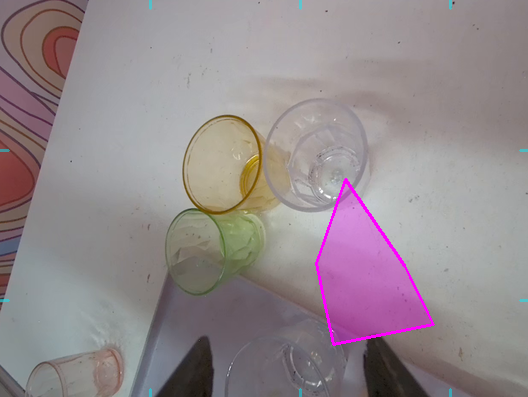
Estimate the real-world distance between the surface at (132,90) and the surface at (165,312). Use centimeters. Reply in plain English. The distance of the surface at (132,90) from the surface at (165,312) is about 31.9 centimetres.
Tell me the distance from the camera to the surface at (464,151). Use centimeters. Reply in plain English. The distance from the camera to the surface at (464,151) is 24.7 centimetres.
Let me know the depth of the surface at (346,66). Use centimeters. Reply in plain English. The photo places the surface at (346,66) at a depth of 31.1 centimetres.
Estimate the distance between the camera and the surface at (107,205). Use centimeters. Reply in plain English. The surface at (107,205) has a depth from the camera of 45.2 centimetres.
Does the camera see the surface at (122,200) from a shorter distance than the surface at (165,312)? No
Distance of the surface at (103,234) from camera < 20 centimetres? No
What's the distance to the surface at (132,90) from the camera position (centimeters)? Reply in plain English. The distance between the lens and the surface at (132,90) is 46.8 centimetres.
